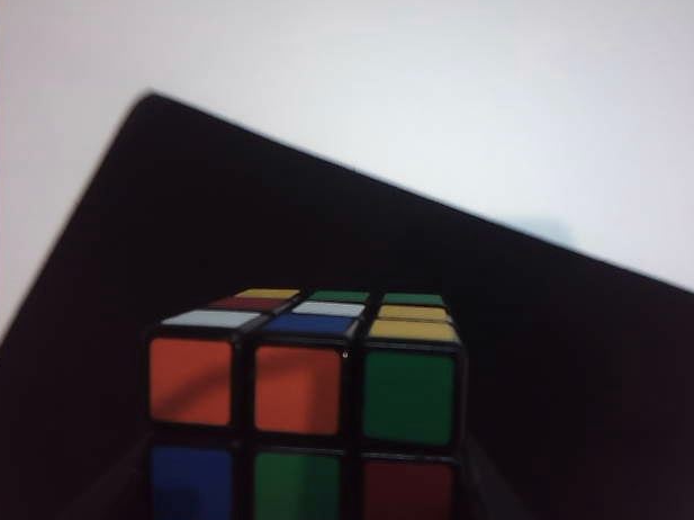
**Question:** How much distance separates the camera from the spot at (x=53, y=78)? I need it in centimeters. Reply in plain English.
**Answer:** 35.2 cm.

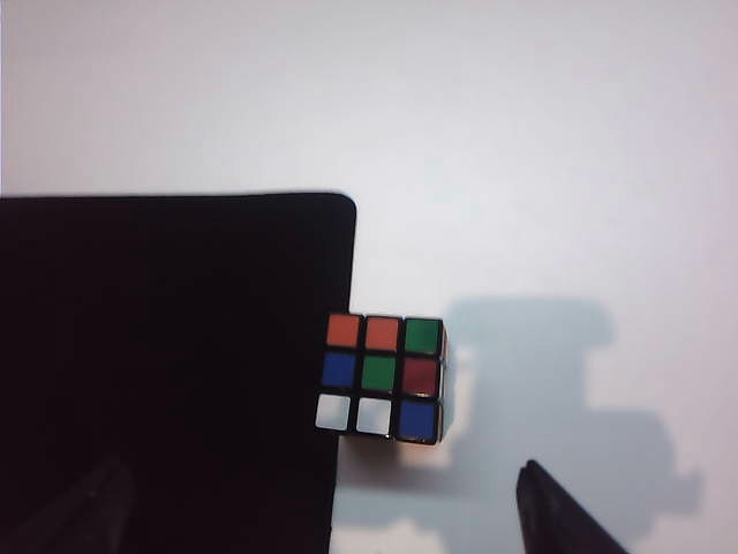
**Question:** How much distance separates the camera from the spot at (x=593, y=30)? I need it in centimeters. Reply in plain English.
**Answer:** 35.0 cm.

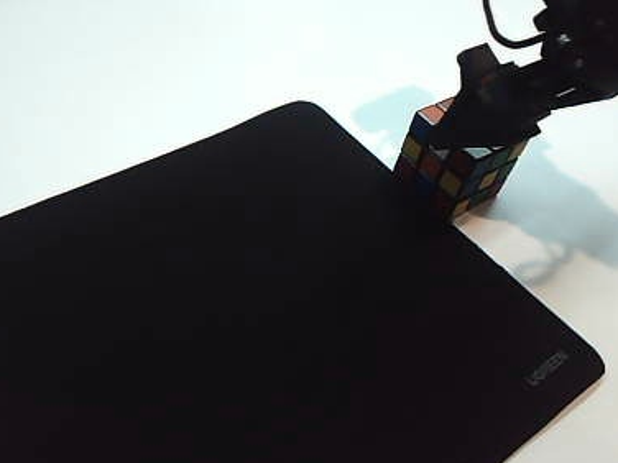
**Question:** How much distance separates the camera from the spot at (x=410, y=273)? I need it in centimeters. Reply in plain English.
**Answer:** 48.5 cm.

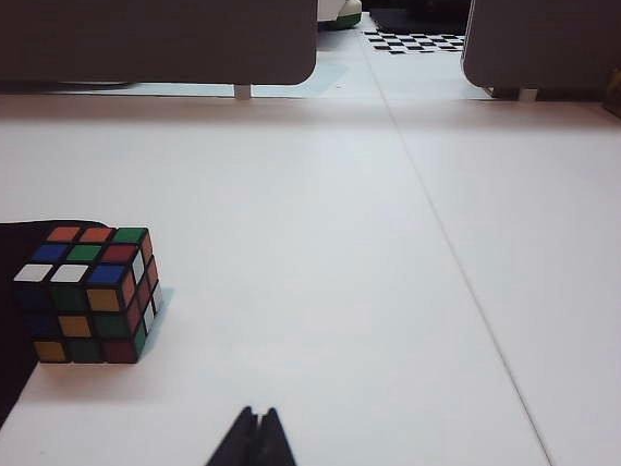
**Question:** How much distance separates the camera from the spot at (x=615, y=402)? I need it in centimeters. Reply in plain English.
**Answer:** 27.0 cm.

